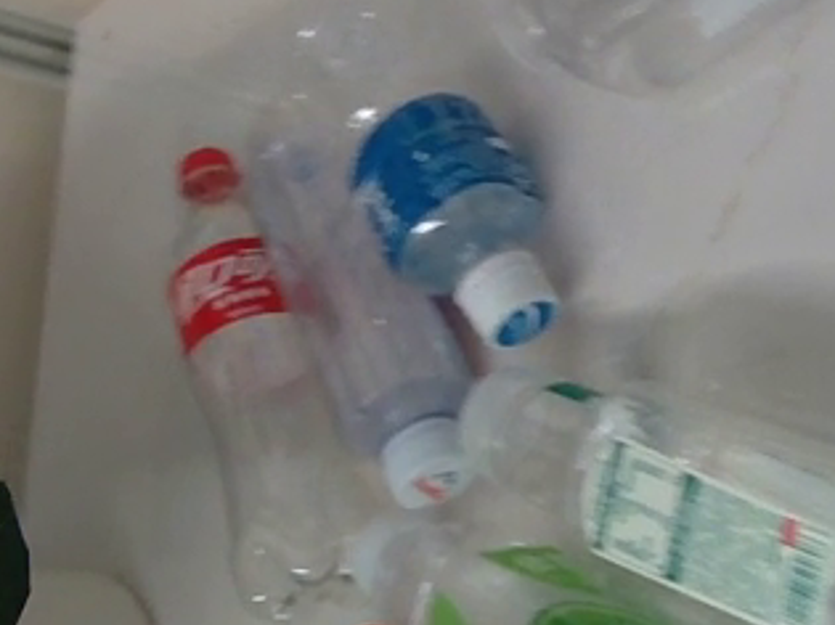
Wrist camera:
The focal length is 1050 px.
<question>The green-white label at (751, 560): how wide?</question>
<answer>The span of the green-white label at (751, 560) from edge to edge is 2.8 cm.</answer>
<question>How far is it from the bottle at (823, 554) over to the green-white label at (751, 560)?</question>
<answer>In the real scene, the bottle at (823, 554) and the green-white label at (751, 560) are separated by 1.9 cm, point to point.</answer>
